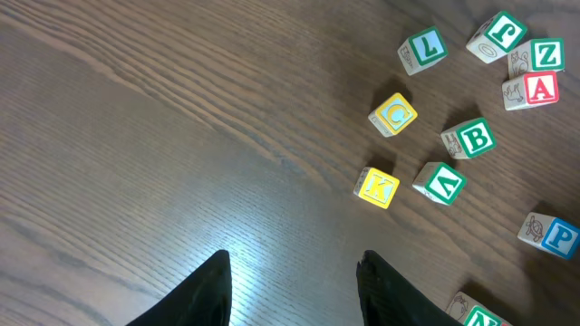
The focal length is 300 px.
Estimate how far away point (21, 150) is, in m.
0.315
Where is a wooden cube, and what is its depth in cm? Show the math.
Pixel: (500, 33)
Opposite edges: (481, 25), (511, 49)
Size in the image = √((511 - 481)² + (49 - 25)²) = 38 px
Actual size ≈ 3.6 cm
Distance = focal length × actual size / size in the image = 300 × 3.6 / 38 = 28.4 cm
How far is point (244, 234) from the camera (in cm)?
30.8
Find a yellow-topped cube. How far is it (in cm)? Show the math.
Pixel: (377, 185)
Opposite edges: (359, 179), (393, 195)
Size in the image = √((393 - 359)² + (195 - 179)²) = 38 px
Actual size ≈ 3.5 cm
Distance = focal length × actual size / size in the image = 300 × 3.5 / 38 = 27.6 cm
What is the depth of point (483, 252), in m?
0.301
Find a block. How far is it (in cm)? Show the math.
Pixel: (393, 116)
Opposite edges: (382, 103), (403, 128)
Size in the image = √((403 - 382)² + (128 - 103)²) = 33 px
Actual size ≈ 3.0 cm
Distance = focal length × actual size / size in the image = 300 × 3.0 / 33 = 27.3 cm
